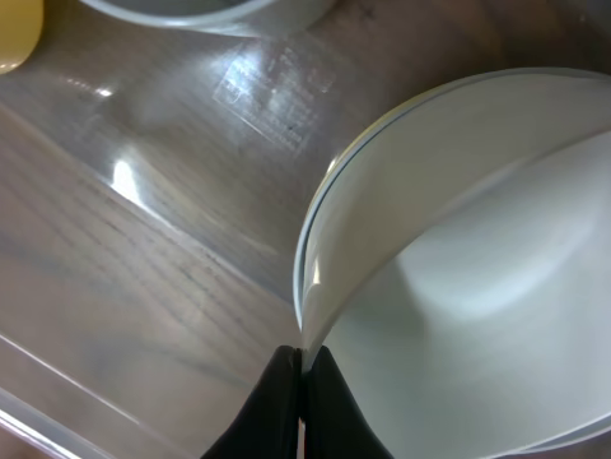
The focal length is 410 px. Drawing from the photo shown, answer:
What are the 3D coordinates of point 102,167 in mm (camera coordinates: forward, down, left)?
(179, -27, 89)

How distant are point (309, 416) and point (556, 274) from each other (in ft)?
0.393

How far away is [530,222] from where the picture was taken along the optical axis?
14.7 centimetres

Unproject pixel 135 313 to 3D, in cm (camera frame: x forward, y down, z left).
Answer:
(20.3, 4.1, 8.4)

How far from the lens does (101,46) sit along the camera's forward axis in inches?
6.38

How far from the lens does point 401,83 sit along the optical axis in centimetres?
15.7

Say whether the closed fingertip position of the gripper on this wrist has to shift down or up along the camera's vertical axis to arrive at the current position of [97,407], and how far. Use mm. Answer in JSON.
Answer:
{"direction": "down", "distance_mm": 64}

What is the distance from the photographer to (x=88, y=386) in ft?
0.727

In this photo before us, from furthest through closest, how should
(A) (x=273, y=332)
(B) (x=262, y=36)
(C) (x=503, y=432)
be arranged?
(A) (x=273, y=332) > (B) (x=262, y=36) > (C) (x=503, y=432)

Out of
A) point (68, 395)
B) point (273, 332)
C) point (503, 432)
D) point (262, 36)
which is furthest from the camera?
point (68, 395)

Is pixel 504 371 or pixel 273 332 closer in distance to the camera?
pixel 504 371

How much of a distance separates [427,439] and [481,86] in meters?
0.123

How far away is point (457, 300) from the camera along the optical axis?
6.21 inches

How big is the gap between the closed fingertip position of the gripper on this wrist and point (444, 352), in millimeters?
76

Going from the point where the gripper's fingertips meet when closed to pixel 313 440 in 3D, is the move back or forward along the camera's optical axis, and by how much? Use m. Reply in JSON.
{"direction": "back", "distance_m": 0.036}

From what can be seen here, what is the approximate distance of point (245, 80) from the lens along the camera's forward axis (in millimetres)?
161

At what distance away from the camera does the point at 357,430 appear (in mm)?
59

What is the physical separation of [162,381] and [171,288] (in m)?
0.057

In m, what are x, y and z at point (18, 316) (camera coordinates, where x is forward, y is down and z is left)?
(0.210, 0.045, 0.149)

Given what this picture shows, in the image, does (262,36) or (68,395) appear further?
(68,395)

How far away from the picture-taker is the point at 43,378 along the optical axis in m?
0.222

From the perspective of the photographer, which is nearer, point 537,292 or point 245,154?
point 537,292

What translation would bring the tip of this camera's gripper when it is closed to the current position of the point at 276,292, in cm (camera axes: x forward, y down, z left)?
(9.6, -0.5, 1.1)

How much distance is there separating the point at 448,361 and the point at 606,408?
4.7cm

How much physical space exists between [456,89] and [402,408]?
0.114 metres

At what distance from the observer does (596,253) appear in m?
0.139
